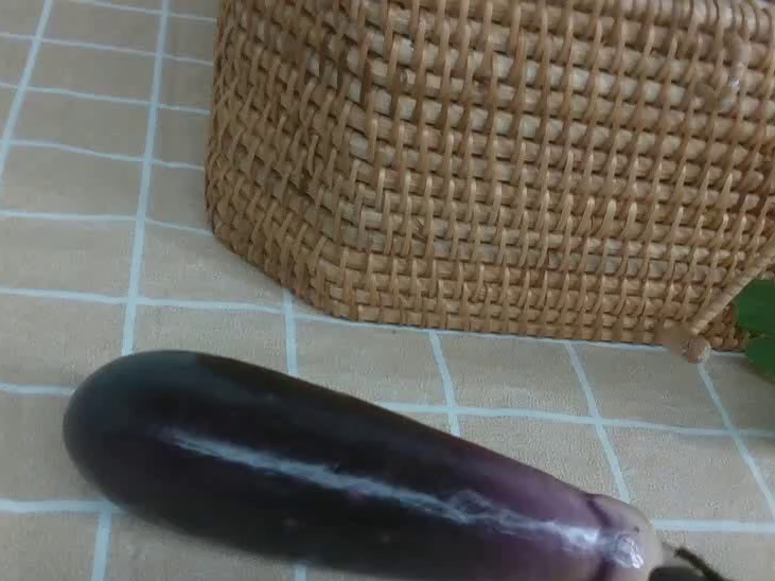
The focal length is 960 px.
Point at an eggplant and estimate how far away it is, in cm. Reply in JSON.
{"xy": [340, 489], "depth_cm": 21.4}
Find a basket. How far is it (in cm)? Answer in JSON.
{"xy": [605, 159], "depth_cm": 27.0}
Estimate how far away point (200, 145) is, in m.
0.374
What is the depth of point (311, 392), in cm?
23.1
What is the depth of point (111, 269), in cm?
31.1
